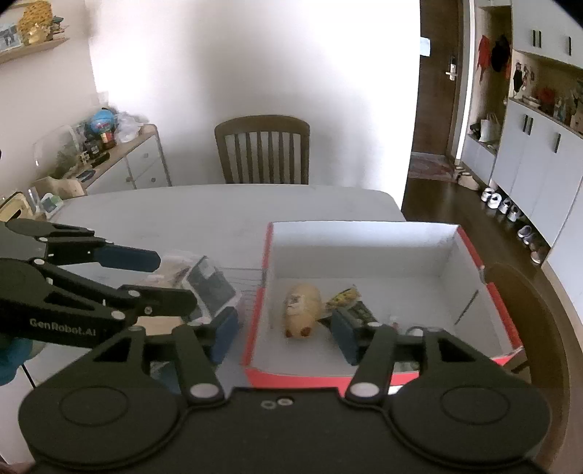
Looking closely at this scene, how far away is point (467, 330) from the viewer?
0.288 meters

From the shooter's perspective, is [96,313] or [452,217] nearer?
[96,313]

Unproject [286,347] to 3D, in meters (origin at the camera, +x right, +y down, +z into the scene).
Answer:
(0.000, 0.125, 0.332)

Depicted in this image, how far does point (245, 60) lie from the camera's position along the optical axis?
3.165ft

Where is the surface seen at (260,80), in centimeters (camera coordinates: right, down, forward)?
(-11.1, -74.6, 102.8)

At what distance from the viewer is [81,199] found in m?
0.724

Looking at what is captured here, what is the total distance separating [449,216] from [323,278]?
1866 millimetres

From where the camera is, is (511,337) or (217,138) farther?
(217,138)

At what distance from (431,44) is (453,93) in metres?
0.582

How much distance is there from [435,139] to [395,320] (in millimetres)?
2967

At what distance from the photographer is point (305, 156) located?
1154mm

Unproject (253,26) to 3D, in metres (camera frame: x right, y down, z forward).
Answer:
(-0.139, -0.943, 0.853)

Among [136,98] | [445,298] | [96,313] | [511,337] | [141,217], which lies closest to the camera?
[96,313]

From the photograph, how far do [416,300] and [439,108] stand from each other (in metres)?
2.870

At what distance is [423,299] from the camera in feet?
1.214

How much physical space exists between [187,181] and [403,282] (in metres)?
1.314

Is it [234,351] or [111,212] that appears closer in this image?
[234,351]

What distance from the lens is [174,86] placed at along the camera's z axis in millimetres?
1047

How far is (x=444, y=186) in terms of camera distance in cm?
214.7

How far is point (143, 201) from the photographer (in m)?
0.654

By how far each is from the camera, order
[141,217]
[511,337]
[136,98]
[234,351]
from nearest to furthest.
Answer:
[511,337] → [234,351] → [141,217] → [136,98]

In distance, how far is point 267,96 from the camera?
1.078 meters

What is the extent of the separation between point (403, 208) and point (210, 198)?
1.677m
